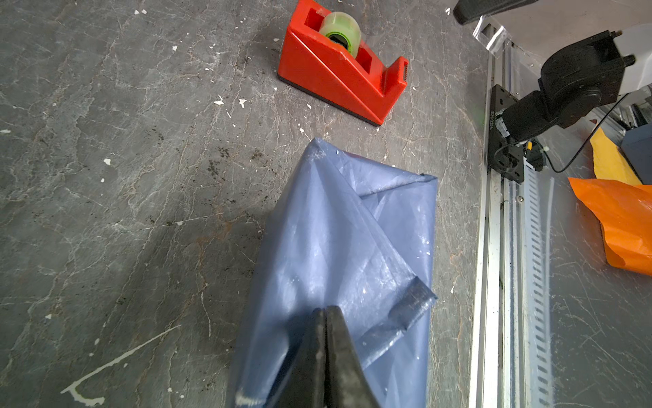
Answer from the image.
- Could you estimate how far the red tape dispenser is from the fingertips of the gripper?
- 244 mm
